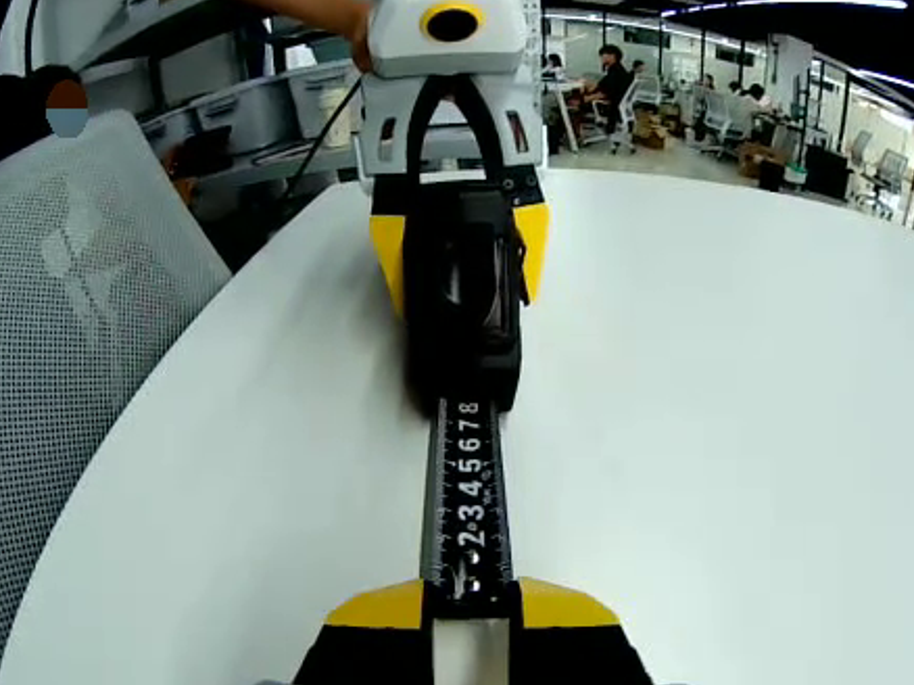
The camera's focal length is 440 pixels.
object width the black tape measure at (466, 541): 26 mm
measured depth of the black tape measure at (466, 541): 130 mm
